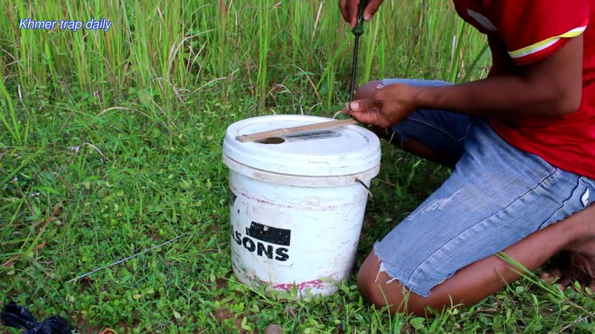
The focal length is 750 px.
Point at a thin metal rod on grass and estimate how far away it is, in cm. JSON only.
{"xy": [126, 258], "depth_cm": 142.6}
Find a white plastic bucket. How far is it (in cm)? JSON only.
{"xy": [298, 202], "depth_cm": 126.6}
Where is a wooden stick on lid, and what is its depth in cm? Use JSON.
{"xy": [294, 129], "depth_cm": 134.7}
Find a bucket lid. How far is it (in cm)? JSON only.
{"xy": [304, 147], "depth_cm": 129.6}
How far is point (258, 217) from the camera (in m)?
1.299
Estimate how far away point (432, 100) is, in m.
1.323
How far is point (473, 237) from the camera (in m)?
1.313
